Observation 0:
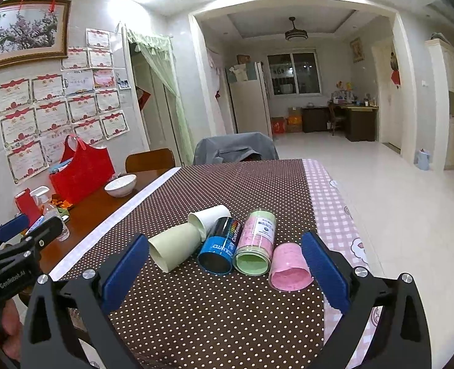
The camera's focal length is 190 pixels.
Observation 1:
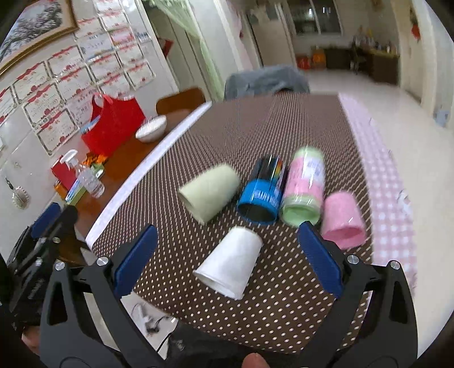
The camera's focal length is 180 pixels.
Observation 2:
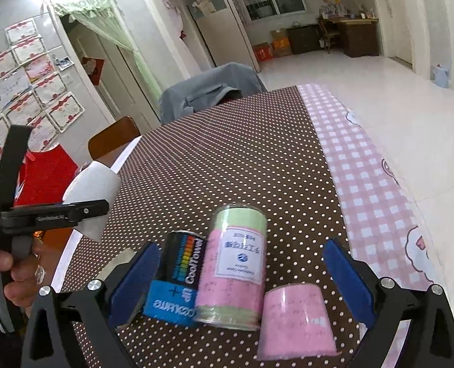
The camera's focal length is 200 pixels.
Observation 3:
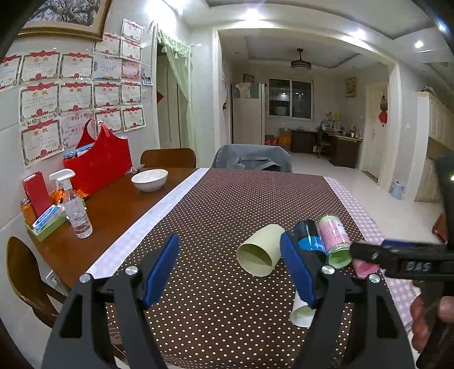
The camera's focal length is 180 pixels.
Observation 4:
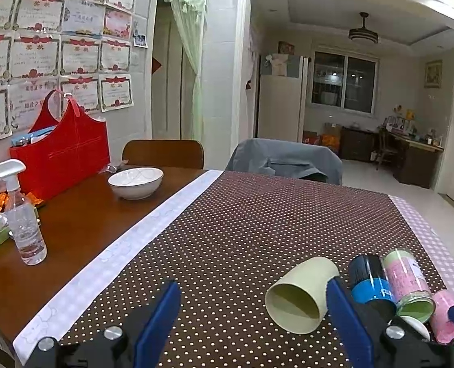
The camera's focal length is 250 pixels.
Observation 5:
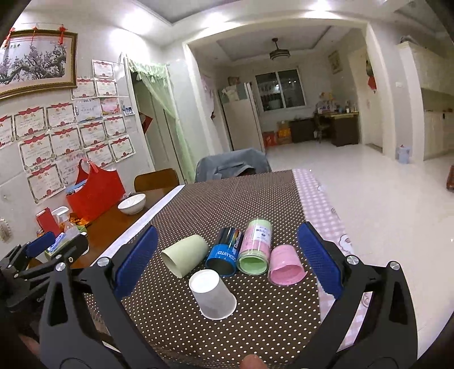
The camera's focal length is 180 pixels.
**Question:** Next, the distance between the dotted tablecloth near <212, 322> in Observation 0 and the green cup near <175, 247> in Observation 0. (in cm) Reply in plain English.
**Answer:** Straight line: 15.9 centimetres.

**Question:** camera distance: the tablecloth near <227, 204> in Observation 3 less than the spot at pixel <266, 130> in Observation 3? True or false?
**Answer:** true

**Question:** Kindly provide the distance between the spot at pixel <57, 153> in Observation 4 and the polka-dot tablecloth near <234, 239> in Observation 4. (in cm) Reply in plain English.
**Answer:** Best guess: 68.8 centimetres.

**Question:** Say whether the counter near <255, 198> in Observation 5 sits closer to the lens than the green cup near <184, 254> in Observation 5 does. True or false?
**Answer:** false

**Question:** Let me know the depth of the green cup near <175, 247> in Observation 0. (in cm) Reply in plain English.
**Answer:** Maybe 34.4 centimetres.

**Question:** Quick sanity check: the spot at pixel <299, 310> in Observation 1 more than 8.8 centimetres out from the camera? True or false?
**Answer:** true

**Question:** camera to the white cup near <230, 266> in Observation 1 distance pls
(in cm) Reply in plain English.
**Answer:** It's roughly 19.2 centimetres from the lens.

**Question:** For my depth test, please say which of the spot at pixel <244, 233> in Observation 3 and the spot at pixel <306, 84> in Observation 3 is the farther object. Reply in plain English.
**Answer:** The spot at pixel <306, 84> in Observation 3 lies farther out.

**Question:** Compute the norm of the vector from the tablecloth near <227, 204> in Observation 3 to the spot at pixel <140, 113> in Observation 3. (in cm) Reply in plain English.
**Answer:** Looks like 123.9 centimetres.

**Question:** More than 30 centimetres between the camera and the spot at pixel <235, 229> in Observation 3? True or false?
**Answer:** true

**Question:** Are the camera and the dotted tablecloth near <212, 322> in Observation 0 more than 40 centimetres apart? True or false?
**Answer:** false

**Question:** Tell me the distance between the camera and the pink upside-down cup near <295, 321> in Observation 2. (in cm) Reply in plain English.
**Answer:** The pink upside-down cup near <295, 321> in Observation 2 sits about 12.9 centimetres away.

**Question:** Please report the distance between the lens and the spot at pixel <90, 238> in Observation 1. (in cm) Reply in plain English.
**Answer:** About 37.9 centimetres from the camera.

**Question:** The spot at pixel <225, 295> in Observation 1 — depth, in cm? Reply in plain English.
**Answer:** The camera is 21.2 centimetres from the spot at pixel <225, 295> in Observation 1.

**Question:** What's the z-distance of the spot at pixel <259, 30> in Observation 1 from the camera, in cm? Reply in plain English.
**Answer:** Somewhere near 263.2 centimetres.

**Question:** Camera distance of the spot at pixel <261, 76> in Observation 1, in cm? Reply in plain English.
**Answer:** 90.3 centimetres, roughly.

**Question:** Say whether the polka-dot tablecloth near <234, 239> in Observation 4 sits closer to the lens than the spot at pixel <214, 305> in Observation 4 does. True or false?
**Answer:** false

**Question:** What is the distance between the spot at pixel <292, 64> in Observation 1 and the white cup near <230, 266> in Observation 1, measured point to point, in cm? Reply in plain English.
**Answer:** I get 393.7 centimetres.

